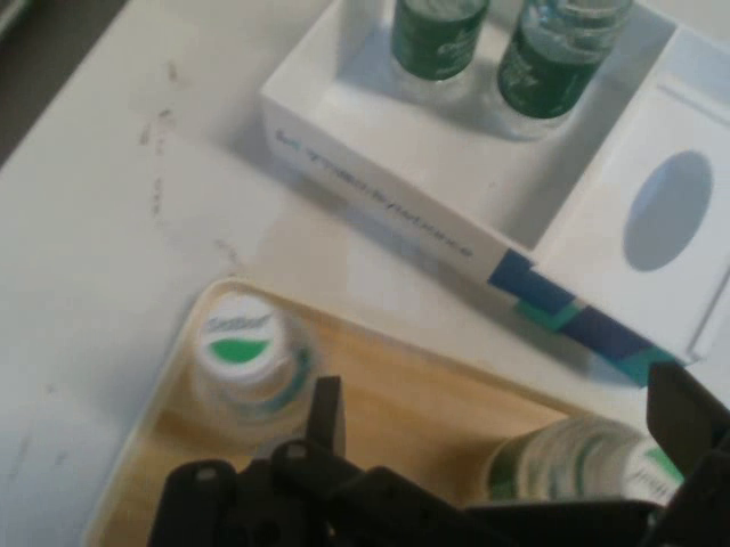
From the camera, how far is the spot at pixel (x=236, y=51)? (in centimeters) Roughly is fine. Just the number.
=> 53
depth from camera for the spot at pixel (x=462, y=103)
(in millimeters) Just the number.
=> 520
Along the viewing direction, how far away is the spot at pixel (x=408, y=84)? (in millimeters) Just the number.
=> 502
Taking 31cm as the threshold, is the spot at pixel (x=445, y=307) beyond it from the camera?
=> Yep
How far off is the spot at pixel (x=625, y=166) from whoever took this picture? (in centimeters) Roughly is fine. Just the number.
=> 43
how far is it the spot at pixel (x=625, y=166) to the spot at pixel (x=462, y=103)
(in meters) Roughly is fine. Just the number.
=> 0.14
